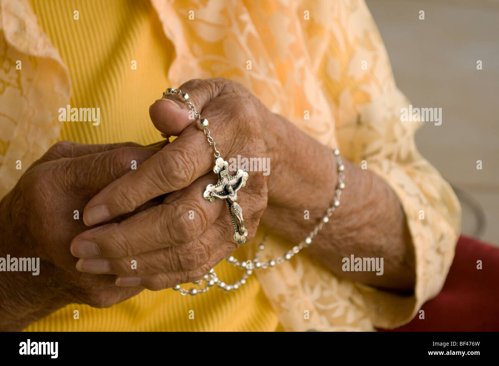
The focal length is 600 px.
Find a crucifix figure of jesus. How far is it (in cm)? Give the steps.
Location: (229, 195)
Opposite edges: (218, 157), (242, 243)
Apparent size = sqrt((242 - 218)**2 + (243 - 157)**2) = 89 px
Actual size ~ 4.5 cm
Distance = focal length * actual size / apparent size = 600 * 4.5 / 89 = 30.3 cm
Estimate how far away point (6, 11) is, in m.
0.331
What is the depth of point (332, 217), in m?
0.399
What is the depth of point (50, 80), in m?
0.347
